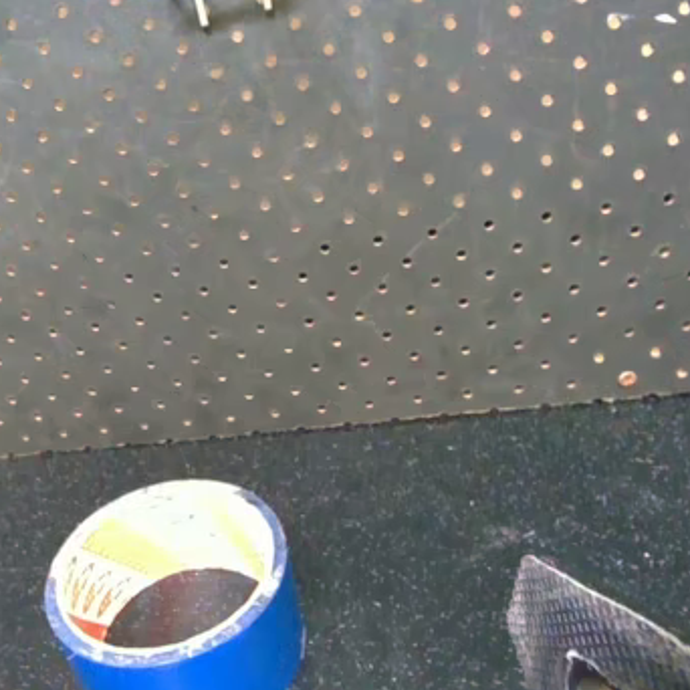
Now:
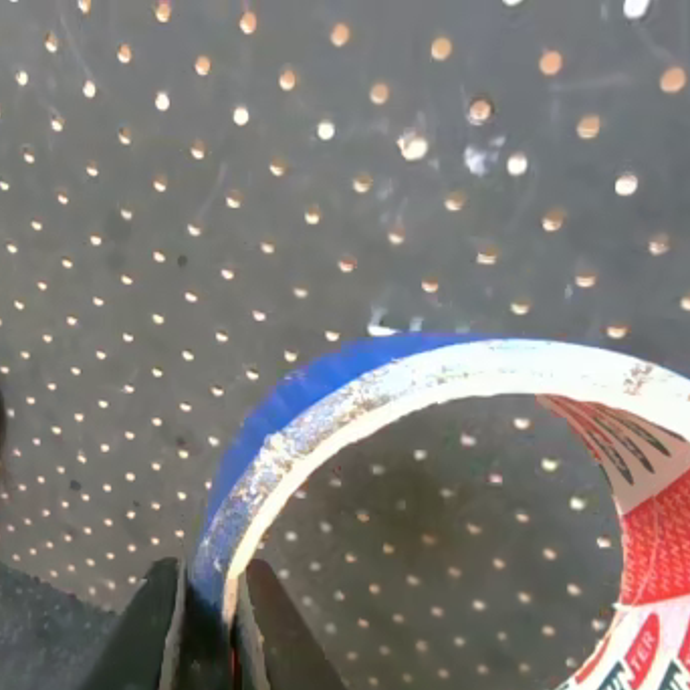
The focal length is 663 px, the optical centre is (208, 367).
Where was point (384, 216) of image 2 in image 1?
out of view
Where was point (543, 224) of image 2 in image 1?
out of view
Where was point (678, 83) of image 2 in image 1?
out of view
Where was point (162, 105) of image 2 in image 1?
out of view
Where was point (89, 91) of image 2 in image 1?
out of view
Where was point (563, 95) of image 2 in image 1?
out of view
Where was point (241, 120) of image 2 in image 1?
out of view
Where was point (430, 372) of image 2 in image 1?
moved
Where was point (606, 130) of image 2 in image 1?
out of view
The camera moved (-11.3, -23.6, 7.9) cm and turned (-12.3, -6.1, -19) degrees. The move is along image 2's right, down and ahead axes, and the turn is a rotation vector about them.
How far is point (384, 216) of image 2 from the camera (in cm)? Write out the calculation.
Match in image 1: out of view, so can't triangulate
Estimated depth ≈ 19.3 cm
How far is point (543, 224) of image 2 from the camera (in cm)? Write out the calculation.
Match in image 1: out of view, so can't triangulate
Estimated depth ≈ 17.6 cm
